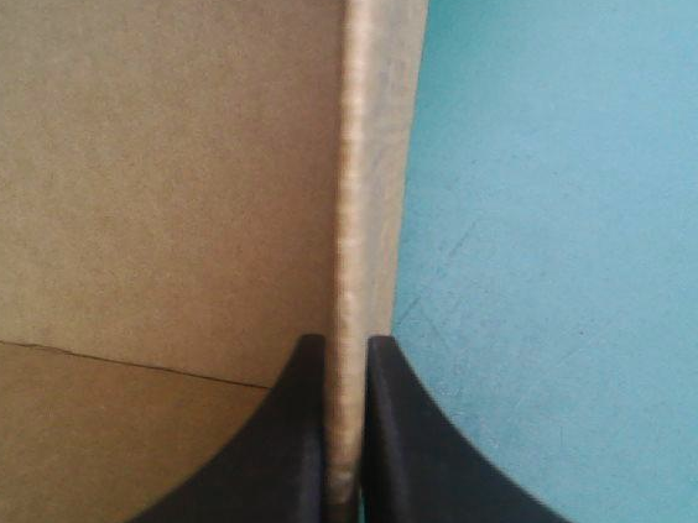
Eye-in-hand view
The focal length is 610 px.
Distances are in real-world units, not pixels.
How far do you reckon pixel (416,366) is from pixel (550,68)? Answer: Just about 20.4 centimeters.
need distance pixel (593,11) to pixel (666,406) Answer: About 24.4 centimeters, straight-line.
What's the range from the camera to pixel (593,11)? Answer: Roughly 39.0 centimeters.
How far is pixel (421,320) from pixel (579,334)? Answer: Around 8.6 centimeters.
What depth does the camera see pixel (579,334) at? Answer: Looks like 34.2 centimeters.
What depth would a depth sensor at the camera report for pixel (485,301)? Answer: About 34.7 centimeters from the camera.
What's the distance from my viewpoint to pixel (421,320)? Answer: I'd say 34.3 centimeters.
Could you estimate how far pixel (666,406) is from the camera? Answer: 33.3 centimeters, roughly.
